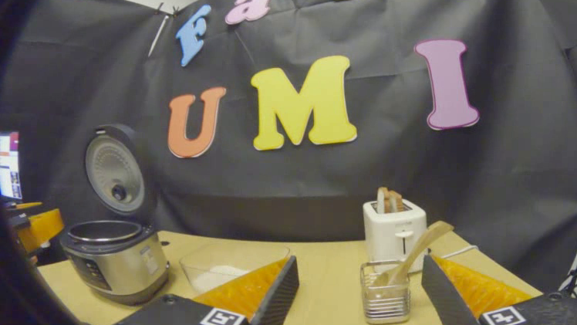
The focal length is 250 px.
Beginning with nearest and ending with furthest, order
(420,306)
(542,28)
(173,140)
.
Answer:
1. (420,306)
2. (542,28)
3. (173,140)

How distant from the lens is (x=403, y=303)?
28.6cm

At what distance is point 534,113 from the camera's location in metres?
0.45

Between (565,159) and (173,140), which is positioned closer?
(565,159)

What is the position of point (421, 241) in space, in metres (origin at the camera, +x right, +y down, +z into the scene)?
(0.185, 0.130, 0.312)

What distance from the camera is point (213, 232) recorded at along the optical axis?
38.42 inches

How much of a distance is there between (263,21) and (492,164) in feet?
3.36

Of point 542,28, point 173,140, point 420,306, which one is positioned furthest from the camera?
point 173,140

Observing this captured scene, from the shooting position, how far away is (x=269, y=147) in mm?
845

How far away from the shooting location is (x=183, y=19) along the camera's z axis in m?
1.13

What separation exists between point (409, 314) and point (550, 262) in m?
0.58

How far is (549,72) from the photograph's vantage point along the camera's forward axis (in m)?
0.40

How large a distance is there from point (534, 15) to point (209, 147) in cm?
129.2

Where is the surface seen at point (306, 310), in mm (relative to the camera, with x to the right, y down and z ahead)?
(15, 305, 392)

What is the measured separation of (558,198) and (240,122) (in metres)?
1.09

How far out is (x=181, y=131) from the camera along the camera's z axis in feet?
3.37

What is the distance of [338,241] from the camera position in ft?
2.57

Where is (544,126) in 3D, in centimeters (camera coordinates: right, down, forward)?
(70.3, -12.8, 43.3)

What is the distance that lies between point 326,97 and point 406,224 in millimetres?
491

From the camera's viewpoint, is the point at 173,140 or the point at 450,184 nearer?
the point at 450,184

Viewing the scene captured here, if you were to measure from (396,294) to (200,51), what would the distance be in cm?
122.6

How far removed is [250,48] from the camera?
2.976 ft

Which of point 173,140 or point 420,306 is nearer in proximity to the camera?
point 420,306
